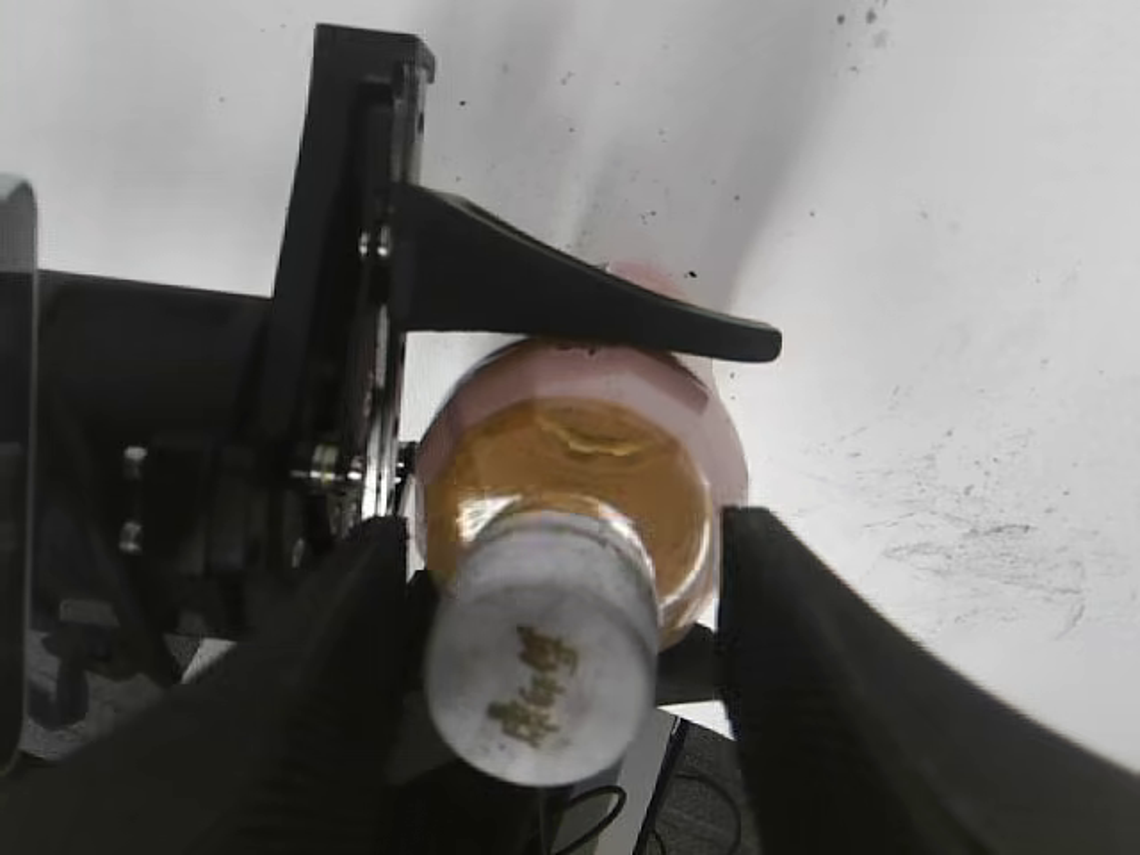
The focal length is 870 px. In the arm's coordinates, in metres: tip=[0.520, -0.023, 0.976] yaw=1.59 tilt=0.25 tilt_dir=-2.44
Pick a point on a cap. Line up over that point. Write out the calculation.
Cap: at (538, 670)
Where the gripper would land: (565, 577)
Error right in the picture ≈ 0.001 m
Error up in the picture ≈ 0.002 m
Picture right, in the arm's axes = (cos(yaw), sin(yaw)) = (cos(1.59), sin(1.59)) = (-0.019, 1.000)
Picture up, in the arm's axes = (-sin(yaw), cos(yaw)) = (-1.000, -0.019)
Move = error right * picture right + error up * picture up = 0.001 * (-0.019, 1.000) + 0.002 * (-1.000, -0.019) = (-0.002, 0.001) m
Target = tip + move = (0.520, -0.023) + (-0.002, 0.001) = (0.518, -0.022) m
Distance to move = sqrt((-0.002)^2 + 0.001^2) = 0.002 m
Lined up to begin with (within 0.02 m)? 0.002 < 0.02, so yes
